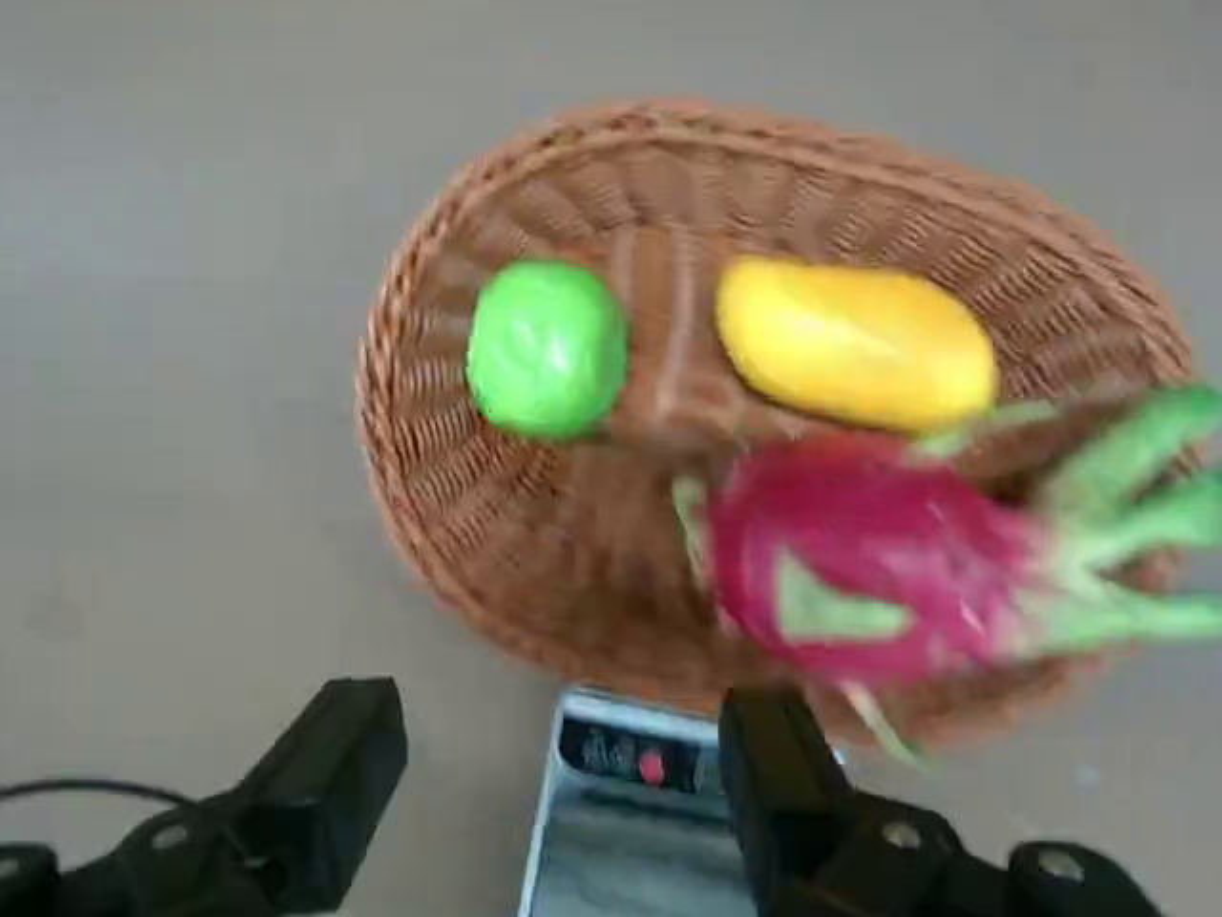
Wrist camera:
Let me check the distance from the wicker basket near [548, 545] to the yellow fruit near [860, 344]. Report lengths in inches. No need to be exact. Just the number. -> 7
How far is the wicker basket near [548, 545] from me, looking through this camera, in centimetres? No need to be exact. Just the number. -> 36
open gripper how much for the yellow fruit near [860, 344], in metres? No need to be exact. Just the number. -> 0.06
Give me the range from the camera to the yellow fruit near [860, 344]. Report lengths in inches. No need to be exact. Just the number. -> 12
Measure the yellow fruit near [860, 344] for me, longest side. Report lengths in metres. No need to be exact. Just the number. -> 0.11
